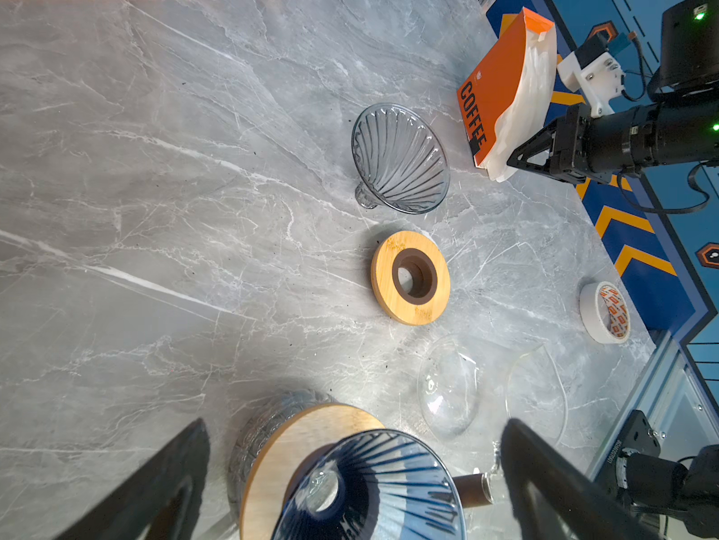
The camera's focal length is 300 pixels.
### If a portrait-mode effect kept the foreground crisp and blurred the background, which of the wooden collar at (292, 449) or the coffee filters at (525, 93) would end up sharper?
the wooden collar

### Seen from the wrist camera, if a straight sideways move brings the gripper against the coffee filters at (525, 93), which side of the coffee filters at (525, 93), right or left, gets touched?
left

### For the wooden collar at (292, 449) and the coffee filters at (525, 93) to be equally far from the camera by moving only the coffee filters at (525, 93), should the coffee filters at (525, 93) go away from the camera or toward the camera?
toward the camera

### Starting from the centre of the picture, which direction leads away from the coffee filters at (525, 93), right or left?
left

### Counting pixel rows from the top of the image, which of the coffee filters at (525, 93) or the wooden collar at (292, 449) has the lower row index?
the coffee filters

